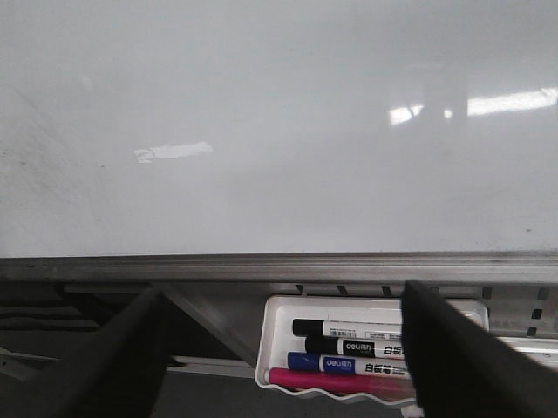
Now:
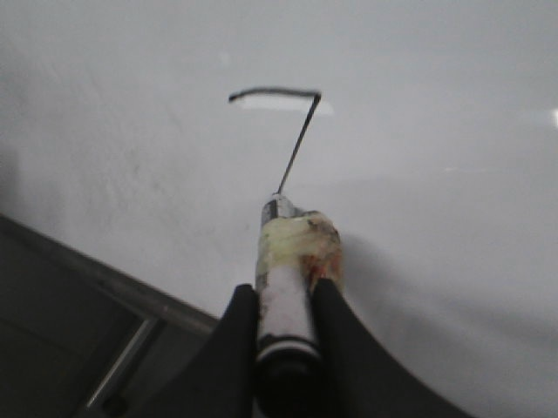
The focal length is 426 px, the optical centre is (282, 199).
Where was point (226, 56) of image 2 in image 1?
[55, 44]
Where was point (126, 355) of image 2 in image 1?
out of view
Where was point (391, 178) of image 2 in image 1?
[182, 92]
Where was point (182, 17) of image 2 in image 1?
[17, 25]
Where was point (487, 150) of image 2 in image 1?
[224, 57]
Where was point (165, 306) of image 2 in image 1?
[53, 265]
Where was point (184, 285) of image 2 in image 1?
[65, 238]
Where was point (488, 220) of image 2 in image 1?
[238, 99]
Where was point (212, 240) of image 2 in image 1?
[78, 189]
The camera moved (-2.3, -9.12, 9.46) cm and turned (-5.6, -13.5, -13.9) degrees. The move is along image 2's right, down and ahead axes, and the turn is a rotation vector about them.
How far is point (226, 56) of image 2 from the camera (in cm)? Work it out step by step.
Match in image 1: (55, 44)
Lens distortion: small
Without the rotation = (55, 44) rotated by (5.6, 13.5, 13.9) degrees = (209, -27)
Parallax in y = -27 - 56 = -83 px
Pixels from centre = -27 - 199 = -226 px
Depth = (focal length · move down - pixels from centre · move ahead) / parallax = (426 · (-9.12) - (-226) · 9.46) / (-83) = (-3885.12 - (-2137.96)) / (-83) = -1747.16 / (-83) = 21.1 cm
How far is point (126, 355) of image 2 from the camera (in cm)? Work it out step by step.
Match in image 1: out of view, so can't triangulate
Depth by eye ≈ 130.1 cm
